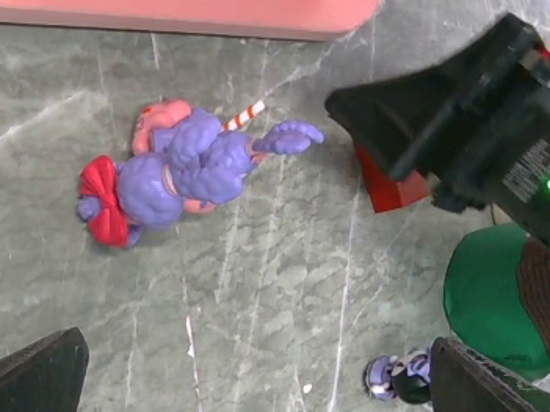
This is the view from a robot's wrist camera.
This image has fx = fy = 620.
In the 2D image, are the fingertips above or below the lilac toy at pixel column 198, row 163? below
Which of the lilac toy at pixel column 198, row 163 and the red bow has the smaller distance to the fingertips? lilac toy
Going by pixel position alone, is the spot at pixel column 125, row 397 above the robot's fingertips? no
